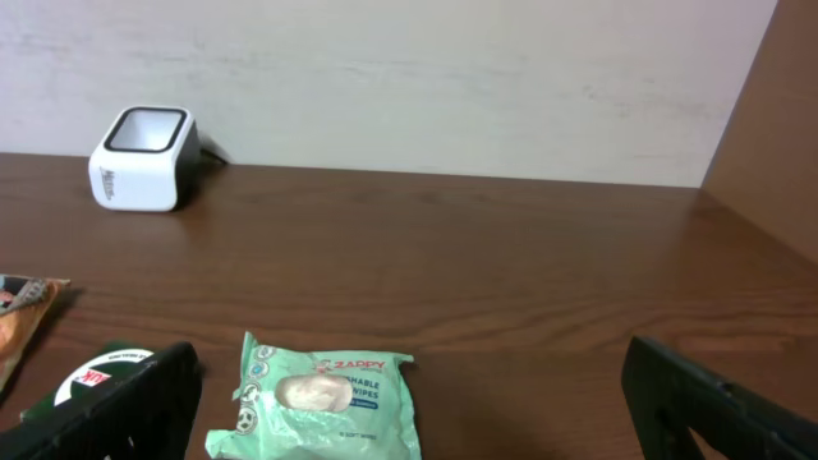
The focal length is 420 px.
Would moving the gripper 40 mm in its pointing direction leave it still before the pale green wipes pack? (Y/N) Y.
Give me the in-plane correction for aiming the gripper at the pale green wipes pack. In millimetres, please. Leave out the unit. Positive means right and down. [-44, +118]
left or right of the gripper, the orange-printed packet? left
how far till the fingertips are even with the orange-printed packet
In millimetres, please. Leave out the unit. 172
